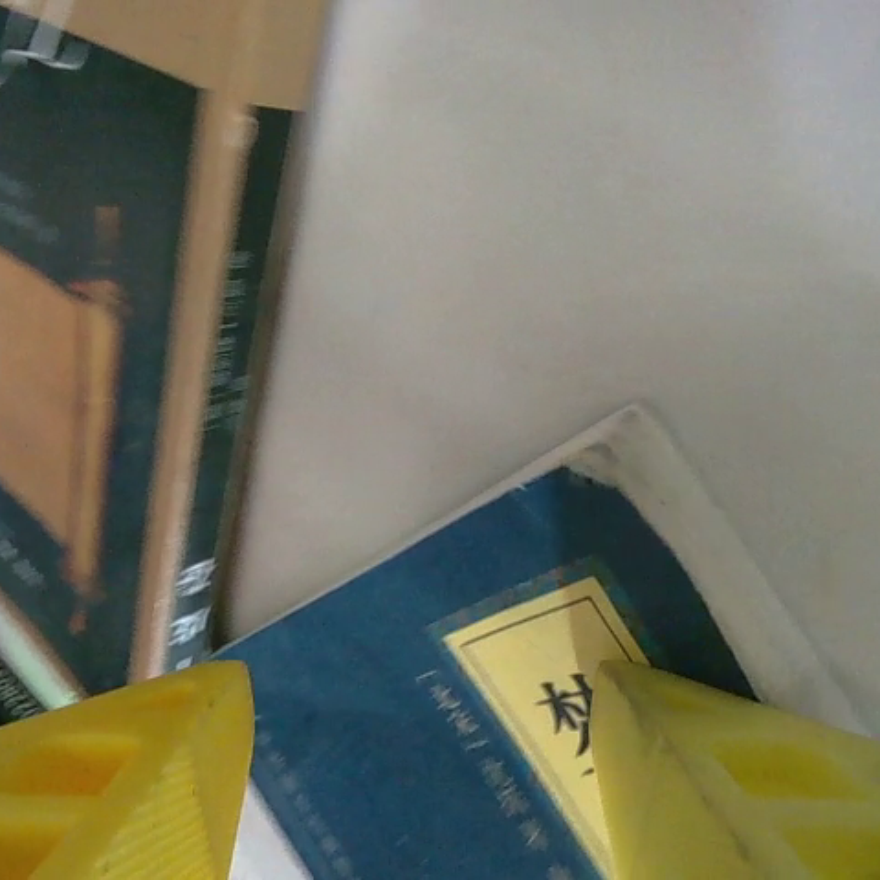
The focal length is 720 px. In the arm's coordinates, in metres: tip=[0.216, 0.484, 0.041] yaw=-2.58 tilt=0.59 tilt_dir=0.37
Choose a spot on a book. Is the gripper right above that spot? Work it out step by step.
Book: at (422, 695)
Where the gripper would land: (494, 622)
Gap right in the picture: about -0.013 m
Gap up in the picture: about -0.020 m
Picture right, in the arm's axes = (cos(yaw), sin(yaw)) = (cos(-2.58), sin(-2.58)) = (-0.846, -0.533)
Picture up, in the arm's axes = (-sin(yaw), cos(yaw)) = (0.533, -0.846)
Move = gap right * picture right + gap up * picture up = -0.013 * (-0.846, -0.533) + (-0.020) * (0.533, -0.846) = (0.000, 0.024) m
New position = tip + move = (0.216, 0.484) + (0.000, 0.024) = (0.216, 0.508) m
Length of the move = sqrt(0.000^2 + 0.024^2) = 0.024 m
Lined up (within 0.02 m)? 0.024 >= 0.02, so no
